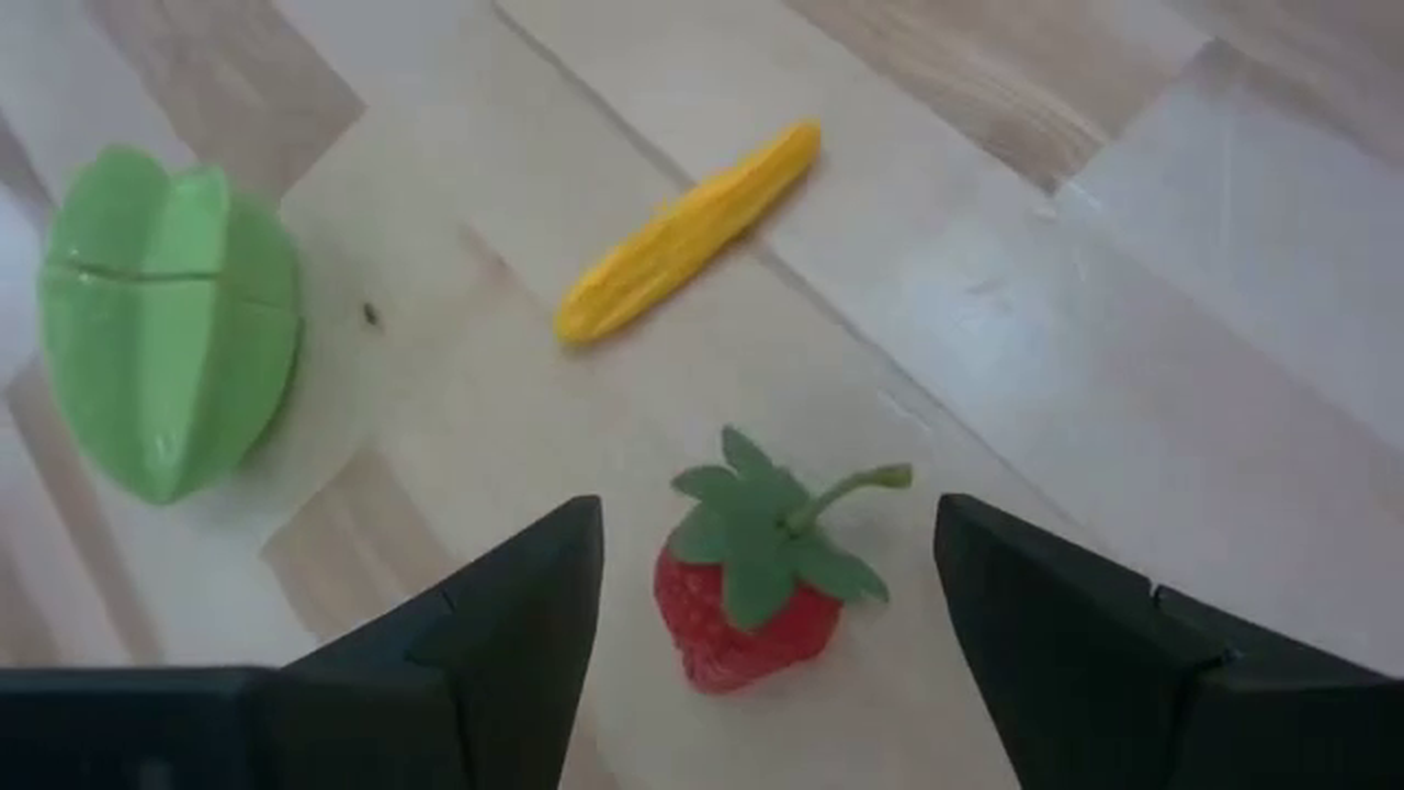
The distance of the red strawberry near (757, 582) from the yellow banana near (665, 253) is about 2.9 in.
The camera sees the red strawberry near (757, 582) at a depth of 4.3 in.
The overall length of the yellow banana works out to 2.7 in.
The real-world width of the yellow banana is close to 0.5 in.
